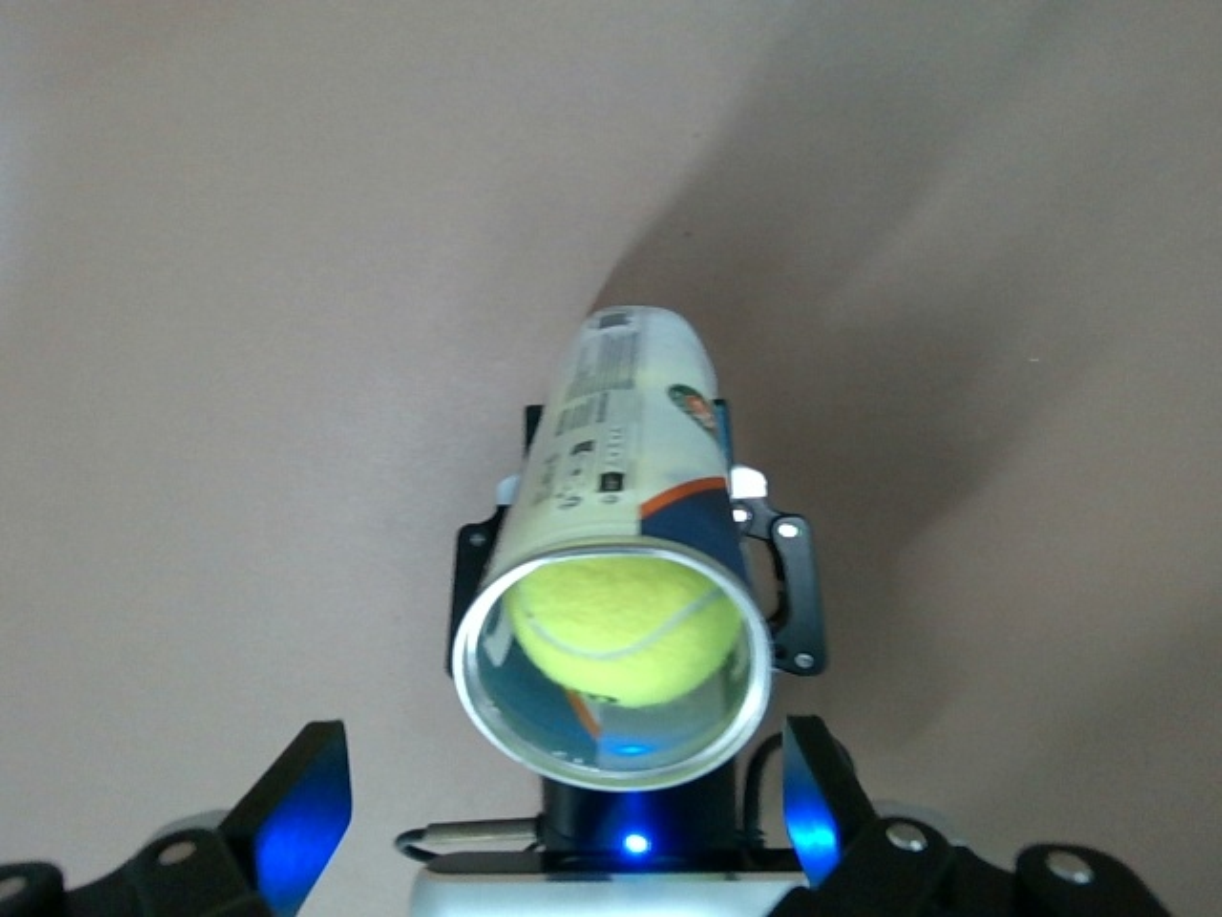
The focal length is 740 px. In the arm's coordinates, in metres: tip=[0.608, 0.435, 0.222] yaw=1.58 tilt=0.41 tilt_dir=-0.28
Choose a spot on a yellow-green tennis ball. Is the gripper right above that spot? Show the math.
Yellow-green tennis ball: pixel (625, 629)
Where the gripper would land: (580, 668)
Offset right in the picture ≈ 0.010 m
Offset up in the picture ≈ 0.013 m
Picture right, in the arm's axes = (cos(yaw), sin(yaw)) = (cos(1.58), sin(1.58)) = (-0.009, 1.000)
Picture up, in the arm's axes = (-sin(yaw), cos(yaw)) = (-1.000, -0.009)
Move = offset right · picture right + offset up · picture up = 0.010 · (-0.009, 1.000) + 0.013 · (-1.000, -0.009) = (-0.013, 0.010) m
Target = tip + move = (0.608, 0.435) + (-0.013, 0.010) = (0.595, 0.445) m
Length of the move = √((-0.013)² + 0.010²) = 0.016 m
Lined up (within 0.02 m)? 0.016 < 0.02, so yes
